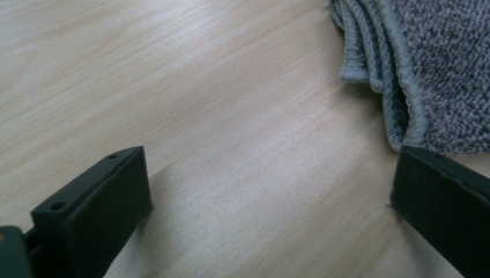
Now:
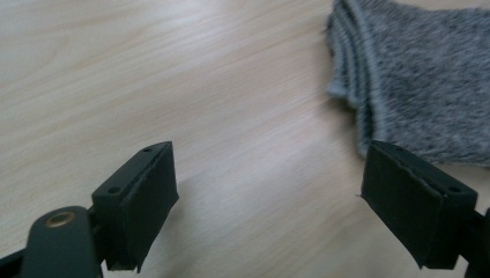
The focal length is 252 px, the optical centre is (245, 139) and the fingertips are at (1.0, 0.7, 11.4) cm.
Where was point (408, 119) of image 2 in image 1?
[449, 99]
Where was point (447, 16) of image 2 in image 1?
out of view
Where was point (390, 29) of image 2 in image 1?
out of view
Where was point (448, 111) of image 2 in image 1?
out of view
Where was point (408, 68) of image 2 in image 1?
[442, 35]
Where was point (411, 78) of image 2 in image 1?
[448, 46]
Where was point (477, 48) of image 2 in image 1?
out of view
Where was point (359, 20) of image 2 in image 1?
out of view
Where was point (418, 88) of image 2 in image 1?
[458, 58]
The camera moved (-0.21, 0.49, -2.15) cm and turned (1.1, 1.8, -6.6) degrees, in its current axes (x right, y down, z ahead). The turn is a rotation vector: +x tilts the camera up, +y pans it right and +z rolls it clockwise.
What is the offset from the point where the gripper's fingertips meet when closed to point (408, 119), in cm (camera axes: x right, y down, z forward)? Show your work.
Same point in image 1: (449, 99)
Lens distortion: small
Corrected for the turn = (449, 99) rotated by (-1.1, -1.8, 6.6) degrees = (439, 127)
Disparity in x = 439 - 408 = 31 px
Pixels from centre = 439 - 245 = 194 px
Depth = (focal length * move right - pixels from centre * move ahead) / disparity = (252 * (-0.21) - 194 * (-2.15)) / 31 = (-52.92 - (-417.1)) / 31 = 364.18 / 31 = 11.7 cm
Right of the camera = (x - centre x) * depth / focal length = (408 - 245) * 11.7 / 252 = 7.6 cm
Down from the camera = (y - centre y) * depth / focal length = (119 - 139) * 11.7 / 252 = -0.9 cm
Offset = (right, down, depth) - fingertips = (7.6, -0.9, 11.7) - (1.0, 0.7, 11.4) = (6.6, -1.6, 0.3) cm
Between the fingers? no
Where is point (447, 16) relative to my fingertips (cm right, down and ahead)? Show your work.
Same point in image 1: out of view, so can't triangulate
Depth by eye: about 15.5 cm
Right of the camera: about 12.6 cm
Down from the camera: about -7.6 cm
Offset = (right, down, depth) - fingertips = (12.6, -7.6, 15.5) - (1.0, 0.7, 11.4) = (11.6, -8.3, 4.1) cm
Between the fingers? no
